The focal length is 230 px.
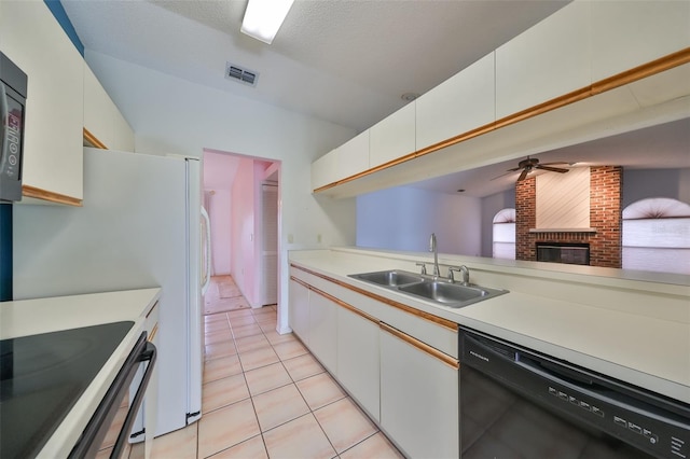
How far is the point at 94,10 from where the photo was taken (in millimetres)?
1583

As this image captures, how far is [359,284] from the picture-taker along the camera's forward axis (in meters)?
1.57

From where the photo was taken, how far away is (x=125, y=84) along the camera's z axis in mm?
2127

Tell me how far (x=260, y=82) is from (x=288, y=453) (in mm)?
2992

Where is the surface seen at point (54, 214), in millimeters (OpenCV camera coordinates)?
(-1558, -78, 1259)

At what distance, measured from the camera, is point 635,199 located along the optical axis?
430 cm

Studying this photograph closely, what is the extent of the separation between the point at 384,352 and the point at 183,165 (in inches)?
67.2

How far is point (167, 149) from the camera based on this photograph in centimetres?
231

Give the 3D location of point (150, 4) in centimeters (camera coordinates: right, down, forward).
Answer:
(-127, -147, 154)

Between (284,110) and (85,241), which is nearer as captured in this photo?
(85,241)

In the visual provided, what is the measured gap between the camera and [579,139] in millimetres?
1210

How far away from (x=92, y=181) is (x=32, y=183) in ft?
1.72

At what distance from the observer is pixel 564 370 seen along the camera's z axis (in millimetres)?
684

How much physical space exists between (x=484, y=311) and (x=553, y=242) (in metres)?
5.60

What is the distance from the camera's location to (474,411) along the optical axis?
3.01 feet

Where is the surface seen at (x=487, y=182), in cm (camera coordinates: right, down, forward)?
(330, -108, 543)

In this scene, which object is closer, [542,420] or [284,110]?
[542,420]

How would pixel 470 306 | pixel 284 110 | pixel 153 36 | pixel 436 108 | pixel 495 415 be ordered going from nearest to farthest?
1. pixel 495 415
2. pixel 470 306
3. pixel 436 108
4. pixel 153 36
5. pixel 284 110

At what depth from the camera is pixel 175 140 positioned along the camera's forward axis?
2.34 m

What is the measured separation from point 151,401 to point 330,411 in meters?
1.07

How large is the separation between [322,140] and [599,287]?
3.00 meters

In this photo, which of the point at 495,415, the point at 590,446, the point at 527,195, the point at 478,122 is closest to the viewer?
the point at 590,446

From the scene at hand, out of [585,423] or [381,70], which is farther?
[381,70]
